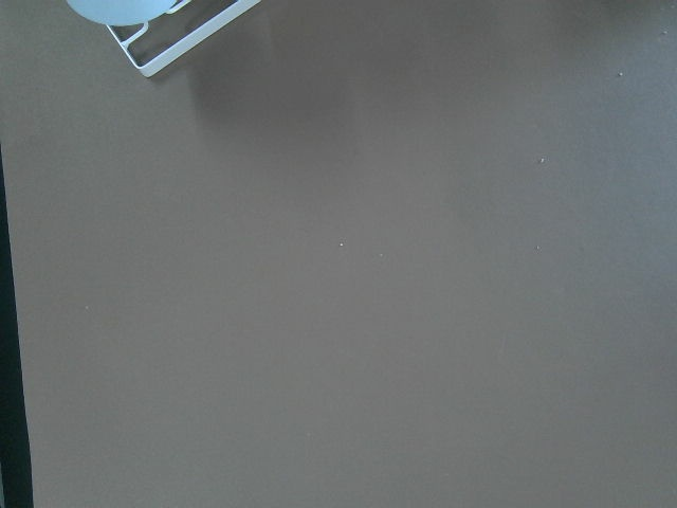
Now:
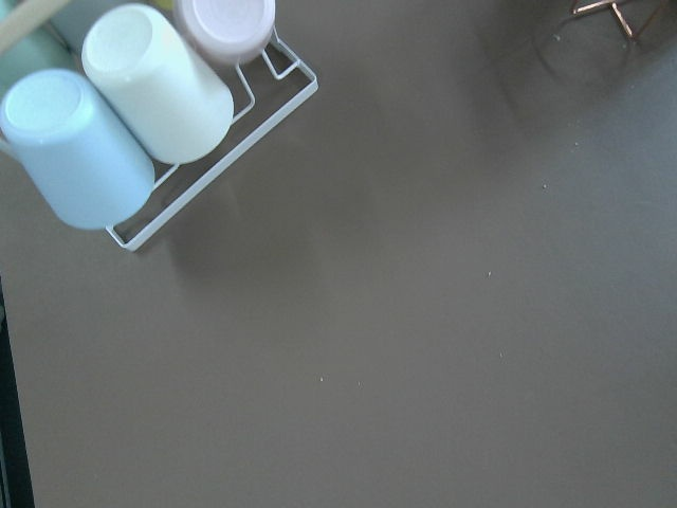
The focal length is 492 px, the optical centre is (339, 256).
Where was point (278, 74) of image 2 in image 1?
out of view
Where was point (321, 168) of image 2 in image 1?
[373, 14]
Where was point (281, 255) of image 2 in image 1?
[315, 107]
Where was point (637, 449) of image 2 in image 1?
[660, 363]
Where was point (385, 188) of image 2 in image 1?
[442, 49]
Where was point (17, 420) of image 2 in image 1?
[5, 243]
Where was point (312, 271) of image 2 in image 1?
[347, 129]
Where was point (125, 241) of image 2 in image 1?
[140, 64]
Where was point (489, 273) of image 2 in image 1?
[541, 160]
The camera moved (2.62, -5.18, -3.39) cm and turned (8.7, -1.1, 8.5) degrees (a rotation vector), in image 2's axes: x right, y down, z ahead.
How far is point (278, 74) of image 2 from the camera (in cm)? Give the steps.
Match in image 1: out of view, so can't triangulate
Estimated depth ~ 45.9 cm
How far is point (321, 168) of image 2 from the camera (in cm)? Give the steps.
Match in image 1: (373, 14)
Lens distortion: small
With the camera's turn undone = (373, 14) rotated by (-8.7, 1.1, -8.5) degrees = (351, 98)
Disparity in y = 98 - 168 = -70 px
Pixels from centre = 98 - 256 = -158 px
Depth = (focal length * move down - pixels from centre * move ahead) / disparity = (492 * (-5.18) - (-158) * (-3.39)) / (-70) = (-2548.56 - 535.62) / (-70) = -3084.18 / (-70) = 44.1 cm
